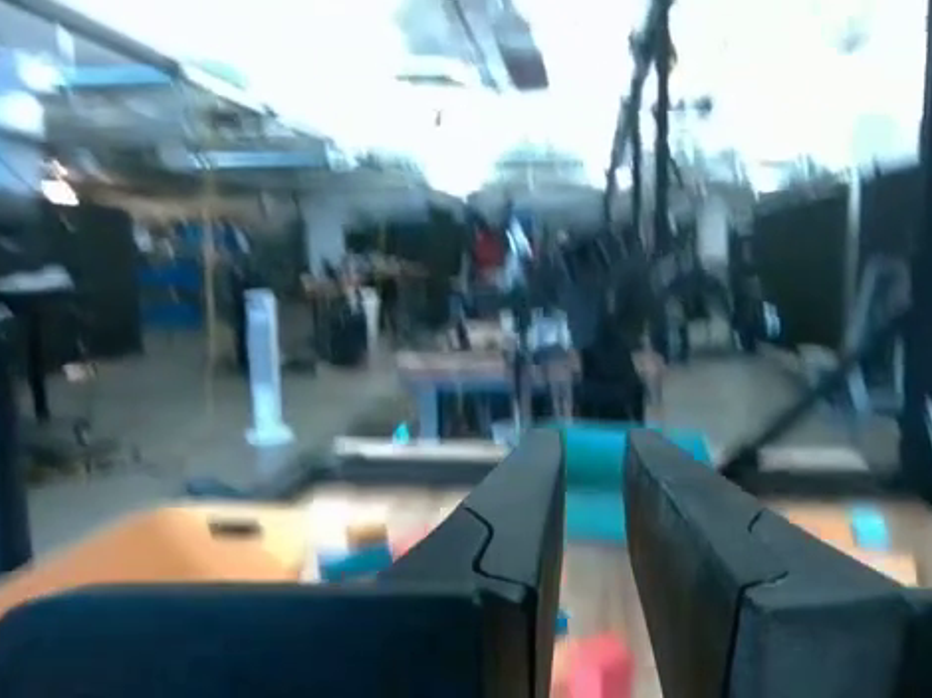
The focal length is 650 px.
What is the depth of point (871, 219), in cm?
320.8
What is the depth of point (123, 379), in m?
5.244
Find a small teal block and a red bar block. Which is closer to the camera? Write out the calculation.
Small teal block: pixel (365, 560), depth ≈ 57.5 cm
Red bar block: pixel (595, 659), depth ≈ 41.4 cm
Comparison: 41.4 < 57.5
Closer: red bar block
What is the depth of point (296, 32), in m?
4.696
